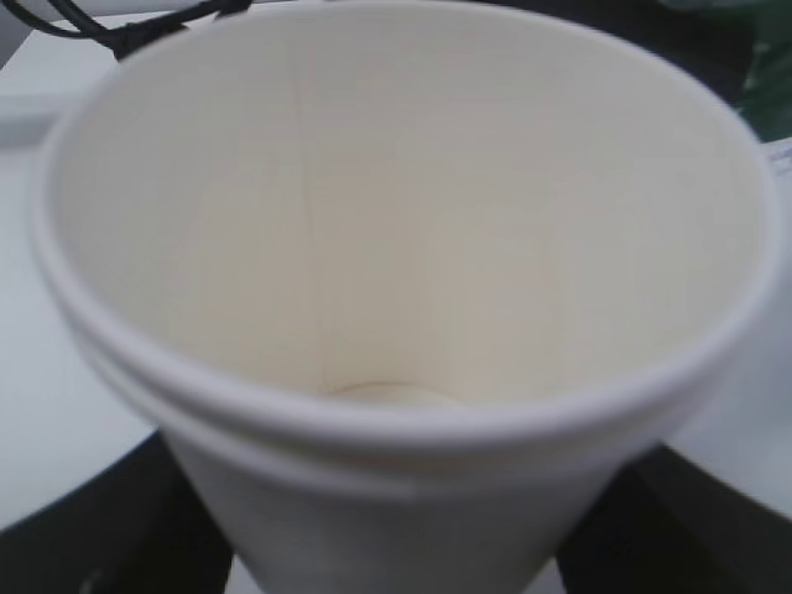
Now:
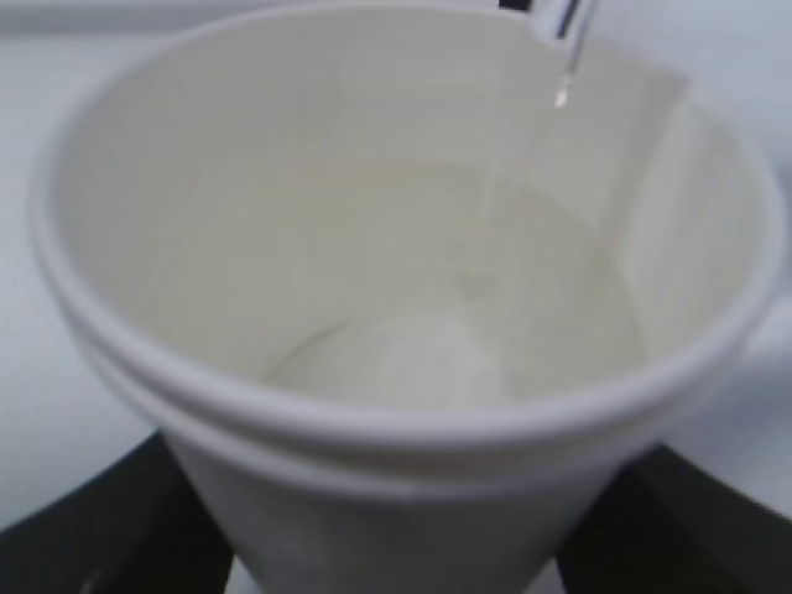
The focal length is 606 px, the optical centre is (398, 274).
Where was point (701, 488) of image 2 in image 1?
on the gripper
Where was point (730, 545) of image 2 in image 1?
on the gripper
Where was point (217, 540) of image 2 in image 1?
on the gripper
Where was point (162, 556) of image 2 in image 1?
on the gripper
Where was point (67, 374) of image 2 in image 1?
[94, 468]
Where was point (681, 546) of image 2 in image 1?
on the gripper
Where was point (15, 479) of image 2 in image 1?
hidden
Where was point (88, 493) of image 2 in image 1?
on the gripper
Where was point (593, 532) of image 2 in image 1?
on the gripper
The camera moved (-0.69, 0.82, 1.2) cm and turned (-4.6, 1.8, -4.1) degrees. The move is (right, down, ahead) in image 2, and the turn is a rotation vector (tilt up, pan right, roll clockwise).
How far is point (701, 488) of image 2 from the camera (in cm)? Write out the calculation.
In image 1: it moves with the camera, so can't triangulate
Depth by eye ≈ 7.7 cm
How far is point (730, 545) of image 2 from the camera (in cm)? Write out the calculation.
In image 1: it moves with the camera, so can't triangulate
Depth by eye ≈ 6.4 cm
